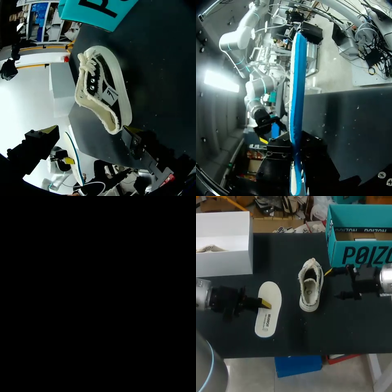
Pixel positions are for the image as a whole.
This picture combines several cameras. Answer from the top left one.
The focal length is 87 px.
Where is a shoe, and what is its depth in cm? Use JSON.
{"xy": [100, 92], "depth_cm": 18.3}
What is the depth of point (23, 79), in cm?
150.2
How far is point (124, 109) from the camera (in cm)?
18.8
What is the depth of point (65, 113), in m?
0.701
